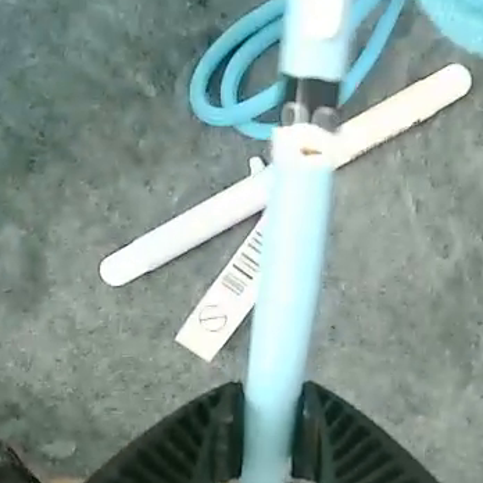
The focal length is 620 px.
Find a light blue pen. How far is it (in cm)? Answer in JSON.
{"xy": [317, 39], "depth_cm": 10.1}
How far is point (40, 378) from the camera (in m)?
0.239
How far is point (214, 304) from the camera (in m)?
0.218
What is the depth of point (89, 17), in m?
0.203
